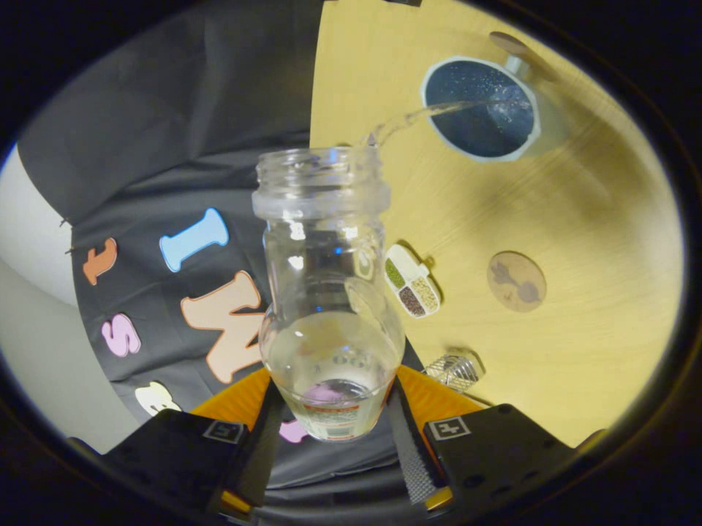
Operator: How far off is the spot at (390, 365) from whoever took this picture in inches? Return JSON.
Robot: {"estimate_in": 3.5}
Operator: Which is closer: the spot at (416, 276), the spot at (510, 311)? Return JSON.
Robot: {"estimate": "spot at (510, 311)"}
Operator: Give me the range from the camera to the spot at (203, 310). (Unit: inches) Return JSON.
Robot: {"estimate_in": 26.6}
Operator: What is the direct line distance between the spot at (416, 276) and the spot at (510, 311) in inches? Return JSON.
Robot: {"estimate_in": 7.7}
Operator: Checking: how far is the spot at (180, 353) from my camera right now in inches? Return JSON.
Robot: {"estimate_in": 24.8}
